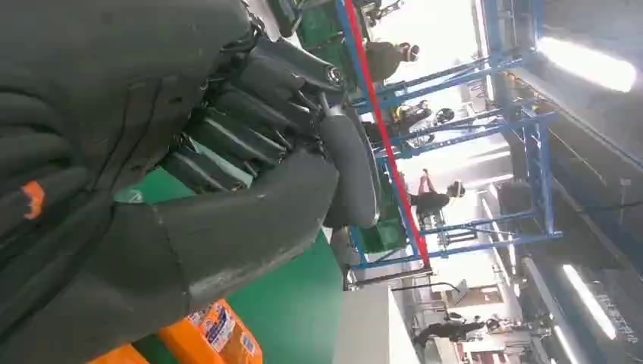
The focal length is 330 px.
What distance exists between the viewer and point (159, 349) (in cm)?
38.5

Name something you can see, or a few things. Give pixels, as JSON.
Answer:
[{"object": "bottle", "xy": [221, 337]}]

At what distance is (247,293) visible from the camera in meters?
0.575
